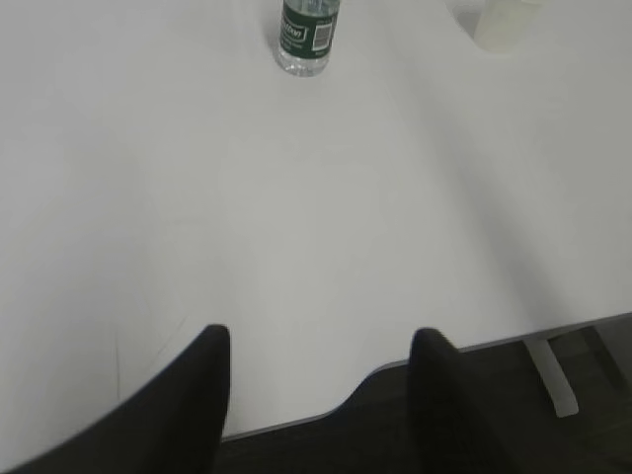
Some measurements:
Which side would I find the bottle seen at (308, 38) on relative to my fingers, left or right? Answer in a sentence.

Compared with the jaws, the bottle seen at (308, 38) is off to the left.

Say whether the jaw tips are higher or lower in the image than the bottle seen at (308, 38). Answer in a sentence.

In the image, the jaw tips appear lower than the bottle seen at (308, 38).

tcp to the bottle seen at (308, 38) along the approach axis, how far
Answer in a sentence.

The forward distance from the fingertips along the gripper's pointing direction to the bottle seen at (308, 38) is 411 millimetres.

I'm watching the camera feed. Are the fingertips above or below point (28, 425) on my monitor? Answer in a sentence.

The fingertips appear above point (28, 425) in the 2D image.

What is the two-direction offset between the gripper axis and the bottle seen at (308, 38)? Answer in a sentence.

To center the bottle seen at (308, 38) on the tool axis, the gripper moves 13 millimetres left and 68 millimetres up.

